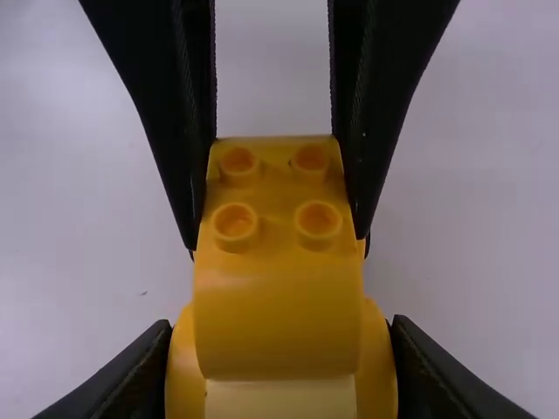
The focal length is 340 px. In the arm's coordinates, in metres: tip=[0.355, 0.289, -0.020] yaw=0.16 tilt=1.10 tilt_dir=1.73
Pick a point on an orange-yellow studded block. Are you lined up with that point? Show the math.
Orange-yellow studded block: pixel (278, 284)
Where the gripper would land if it went straight down: (283, 339)
Error right in the picture ~ -0.001 m
Error up in the picture ~ 0.001 m
Picture right, in the arm's axes = (cos(yaw), sin(yaw)) = (cos(0.16), sin(0.16)) = (0.987, 0.159)
Picture up, in the arm's axes = (-sin(yaw), cos(yaw)) = (-0.159, 0.987)
Move = error right * picture right + error up * picture up = -0.001 * (0.987, 0.159) + 0.001 * (-0.159, 0.987) = (-0.001, 0.001) m
New position = tip + move = (0.355, 0.289) + (-0.001, 0.001) = (0.354, 0.290) m
Distance to move = sqrt((-0.001)**2 + 0.001**2) = 0.001 m
Lined up (within 0.02 m)? 0.001 < 0.02, so yes
